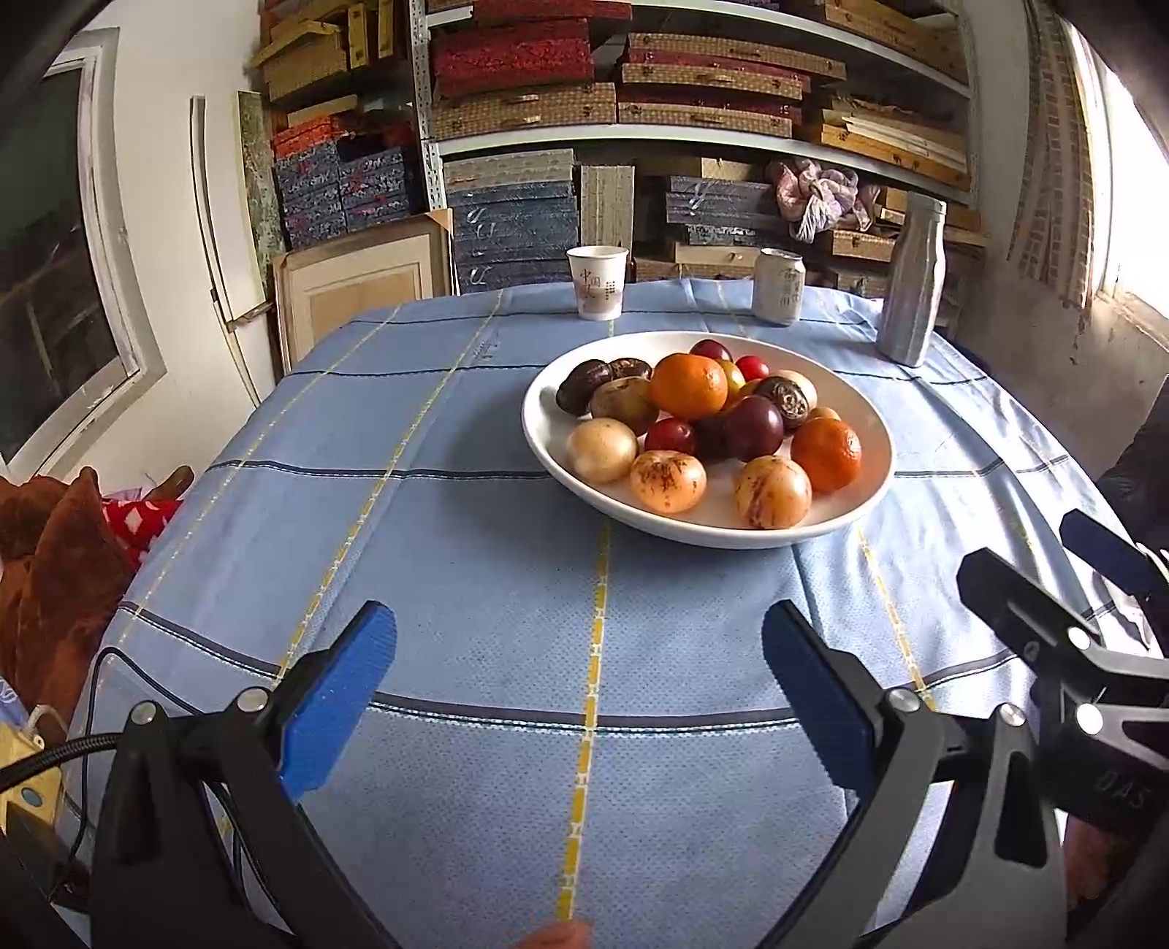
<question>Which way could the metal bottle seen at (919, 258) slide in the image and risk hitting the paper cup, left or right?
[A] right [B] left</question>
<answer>[B] left</answer>
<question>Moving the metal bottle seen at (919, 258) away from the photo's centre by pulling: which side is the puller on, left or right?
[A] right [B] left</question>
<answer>[A] right</answer>
